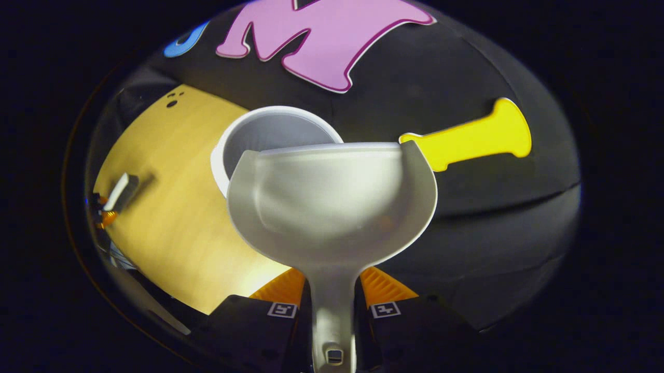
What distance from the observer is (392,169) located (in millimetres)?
180

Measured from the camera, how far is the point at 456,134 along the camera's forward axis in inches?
8.54

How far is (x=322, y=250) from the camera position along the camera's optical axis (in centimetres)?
14.8

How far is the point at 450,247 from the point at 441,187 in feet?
0.914

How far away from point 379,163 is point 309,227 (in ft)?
0.364

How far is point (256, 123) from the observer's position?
25.2cm

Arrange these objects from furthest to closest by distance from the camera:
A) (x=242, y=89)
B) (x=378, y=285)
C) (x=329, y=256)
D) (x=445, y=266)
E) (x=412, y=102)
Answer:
(x=445, y=266) > (x=242, y=89) > (x=412, y=102) > (x=329, y=256) > (x=378, y=285)

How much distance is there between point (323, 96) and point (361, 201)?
0.827 feet

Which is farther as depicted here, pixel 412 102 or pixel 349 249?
pixel 412 102

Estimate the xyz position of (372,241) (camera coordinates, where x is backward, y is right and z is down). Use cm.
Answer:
(-15.1, 3.9, 5.7)

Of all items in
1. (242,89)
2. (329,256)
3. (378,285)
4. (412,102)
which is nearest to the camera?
(378,285)

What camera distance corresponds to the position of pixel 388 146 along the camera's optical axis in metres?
0.183

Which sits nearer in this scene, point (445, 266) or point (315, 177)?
point (315, 177)

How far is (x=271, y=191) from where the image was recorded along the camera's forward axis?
0.178m

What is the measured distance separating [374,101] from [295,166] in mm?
200

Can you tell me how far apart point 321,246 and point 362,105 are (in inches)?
10.88

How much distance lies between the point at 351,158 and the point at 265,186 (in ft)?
0.346

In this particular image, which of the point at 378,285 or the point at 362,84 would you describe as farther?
the point at 362,84

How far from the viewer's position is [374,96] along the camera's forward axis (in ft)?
0.777

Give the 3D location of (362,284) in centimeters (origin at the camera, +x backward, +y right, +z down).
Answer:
(-9.7, 2.0, 7.5)

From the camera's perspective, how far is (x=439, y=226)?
48.4 cm

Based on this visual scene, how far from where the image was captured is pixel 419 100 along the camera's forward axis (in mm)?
205

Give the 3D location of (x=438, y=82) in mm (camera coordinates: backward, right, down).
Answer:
(-155, 157, -183)
